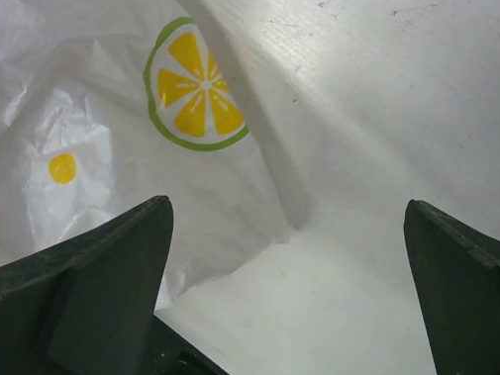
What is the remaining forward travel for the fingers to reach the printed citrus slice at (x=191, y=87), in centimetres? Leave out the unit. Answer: 9.3
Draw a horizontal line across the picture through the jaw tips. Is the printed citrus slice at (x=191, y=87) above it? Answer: yes
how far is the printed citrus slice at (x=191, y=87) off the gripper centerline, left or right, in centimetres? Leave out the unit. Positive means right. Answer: -5.2
